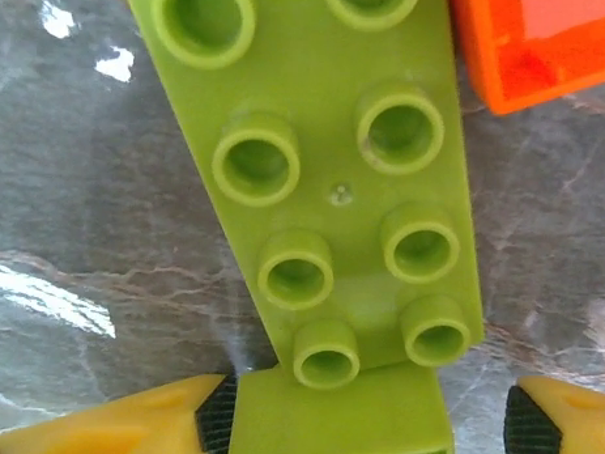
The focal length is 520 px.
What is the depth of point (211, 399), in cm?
8.0
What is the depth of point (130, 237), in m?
0.075
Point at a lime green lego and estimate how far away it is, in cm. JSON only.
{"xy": [294, 21], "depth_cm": 5.4}
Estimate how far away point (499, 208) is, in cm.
7.8
